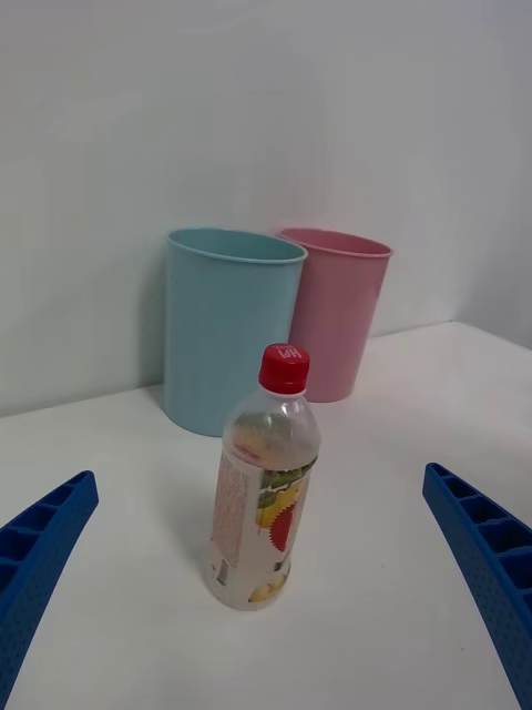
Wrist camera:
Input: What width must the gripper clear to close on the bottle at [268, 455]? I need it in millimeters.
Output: 61 mm.
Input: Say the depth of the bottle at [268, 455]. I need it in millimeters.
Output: 278 mm.
